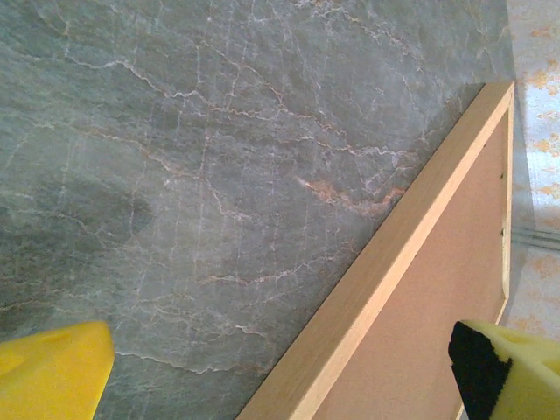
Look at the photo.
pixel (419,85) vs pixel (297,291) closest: pixel (297,291)
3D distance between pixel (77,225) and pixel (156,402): 8.1 cm
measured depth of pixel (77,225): 10.7 cm
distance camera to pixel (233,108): 14.1 cm
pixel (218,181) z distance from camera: 14.2 cm
